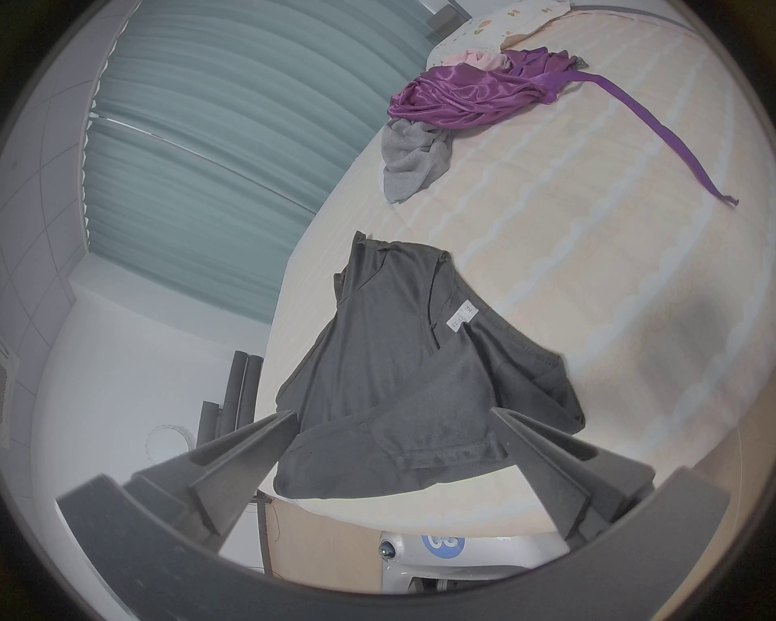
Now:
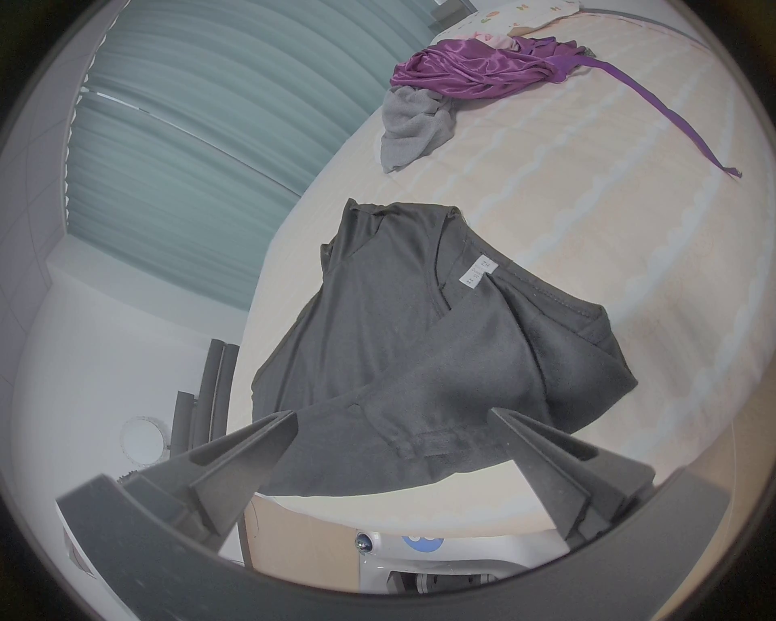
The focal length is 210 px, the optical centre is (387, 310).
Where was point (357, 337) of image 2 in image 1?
[365, 365]
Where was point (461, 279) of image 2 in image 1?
[447, 322]
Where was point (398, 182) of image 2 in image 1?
[400, 215]
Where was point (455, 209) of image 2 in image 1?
[445, 253]
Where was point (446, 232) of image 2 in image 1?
[438, 276]
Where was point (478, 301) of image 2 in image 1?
[456, 348]
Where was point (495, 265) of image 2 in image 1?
[476, 310]
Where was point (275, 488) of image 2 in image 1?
[297, 492]
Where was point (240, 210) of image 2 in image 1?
[258, 228]
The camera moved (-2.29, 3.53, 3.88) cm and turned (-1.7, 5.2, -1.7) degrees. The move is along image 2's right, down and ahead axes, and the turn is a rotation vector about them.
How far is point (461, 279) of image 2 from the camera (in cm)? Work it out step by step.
In image 1: (447, 322)
Lens distortion: small
Without the rotation = (447, 322) rotated by (1.7, -5.2, 1.7) degrees = (427, 317)
Disparity in y = 317 - 279 = 38 px
Pixels from centre = 317 - 310 = 7 px
Depth = (focal length * move down - pixels from centre * move ahead) / disparity = (210 * 3.53 - 7 * 3.88) / 38 = (741.3 - 27.16) / 38 = 714.14 / 38 = 18.8 cm
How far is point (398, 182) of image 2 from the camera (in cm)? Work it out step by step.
In image 1: (400, 215)
Lens distortion: too large to triangulate
Estimated depth ~ 32.9 cm
